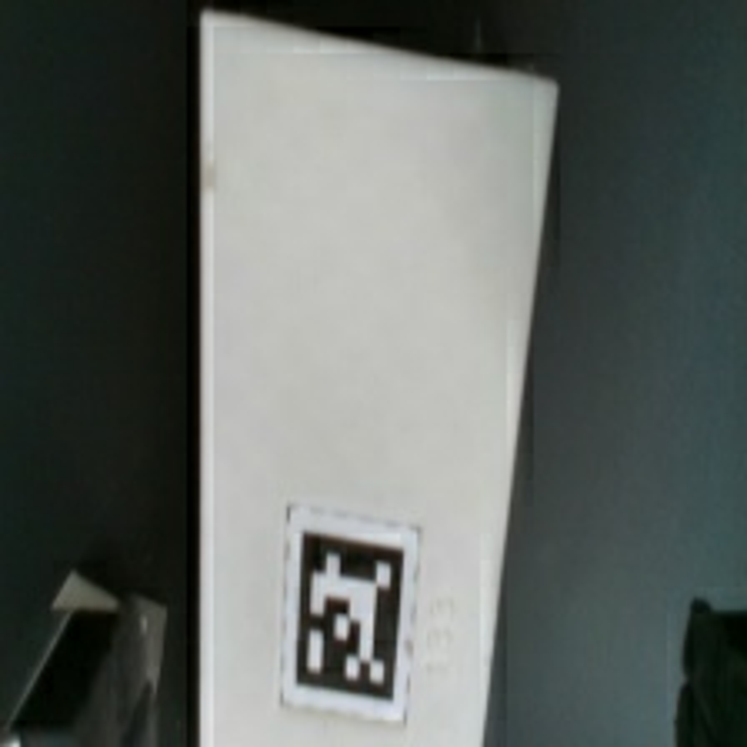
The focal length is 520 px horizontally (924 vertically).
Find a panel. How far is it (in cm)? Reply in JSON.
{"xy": [368, 335], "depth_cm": 9.4}
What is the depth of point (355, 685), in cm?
10.7
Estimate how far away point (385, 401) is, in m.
0.10
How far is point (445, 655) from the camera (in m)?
0.11
